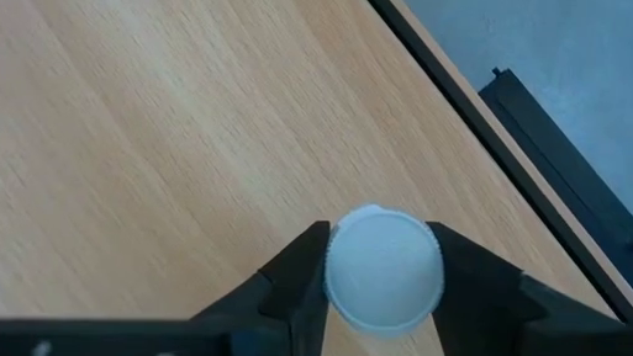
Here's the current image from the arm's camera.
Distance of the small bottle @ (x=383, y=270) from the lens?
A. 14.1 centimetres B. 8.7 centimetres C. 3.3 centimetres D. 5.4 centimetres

B.

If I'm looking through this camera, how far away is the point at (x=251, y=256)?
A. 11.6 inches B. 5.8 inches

B.

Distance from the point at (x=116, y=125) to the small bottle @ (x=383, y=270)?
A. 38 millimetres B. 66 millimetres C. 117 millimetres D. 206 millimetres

C.

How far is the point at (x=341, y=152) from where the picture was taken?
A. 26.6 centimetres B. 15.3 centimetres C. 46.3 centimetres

B.

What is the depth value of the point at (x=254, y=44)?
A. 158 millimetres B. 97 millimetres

A.

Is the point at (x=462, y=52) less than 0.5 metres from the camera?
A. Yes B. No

B.

